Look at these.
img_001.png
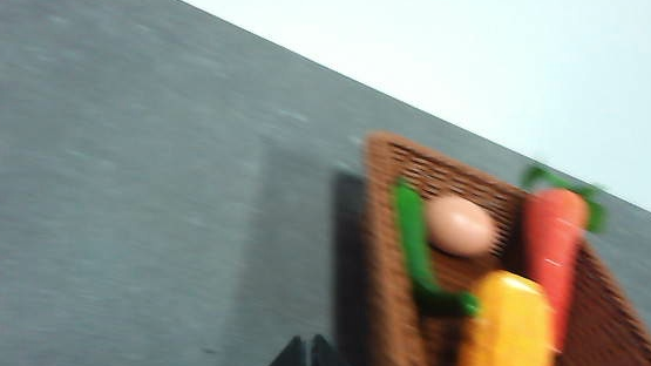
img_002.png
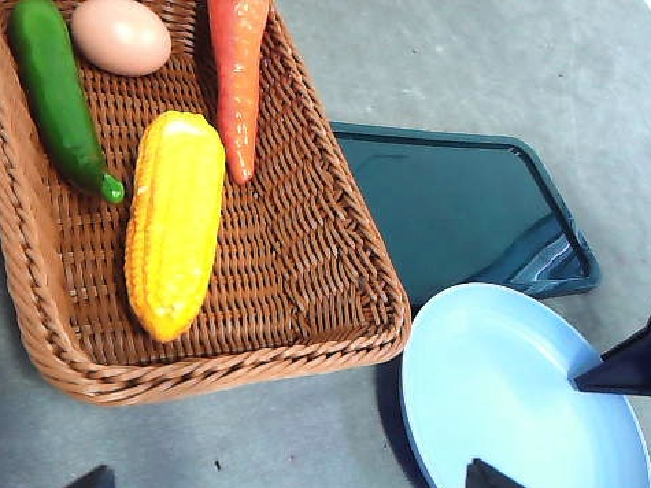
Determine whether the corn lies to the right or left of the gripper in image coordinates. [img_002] left
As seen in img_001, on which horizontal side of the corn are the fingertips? left
